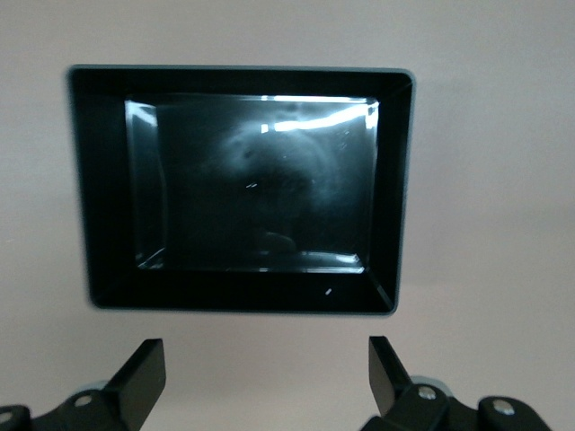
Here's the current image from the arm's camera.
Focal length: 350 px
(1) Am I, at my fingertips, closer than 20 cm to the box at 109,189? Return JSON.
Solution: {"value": false}
